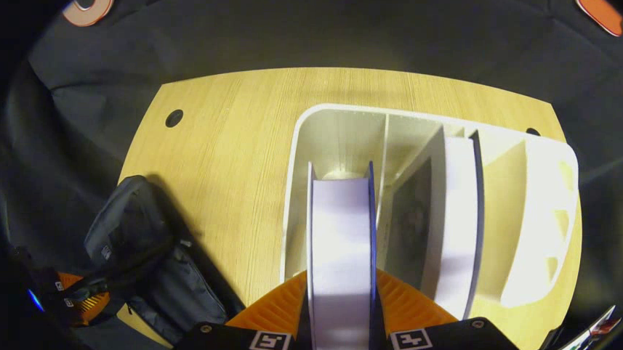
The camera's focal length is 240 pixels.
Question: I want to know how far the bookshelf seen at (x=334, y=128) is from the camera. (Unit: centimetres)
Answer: 26.0 cm

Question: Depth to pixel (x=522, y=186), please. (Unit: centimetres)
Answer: 17.5 cm

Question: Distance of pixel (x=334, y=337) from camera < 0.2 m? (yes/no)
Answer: yes

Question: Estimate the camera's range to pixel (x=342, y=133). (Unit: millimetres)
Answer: 271 mm

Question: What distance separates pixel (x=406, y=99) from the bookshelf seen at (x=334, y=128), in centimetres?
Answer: 24.1 cm

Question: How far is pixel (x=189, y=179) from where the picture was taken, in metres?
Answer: 0.425 m

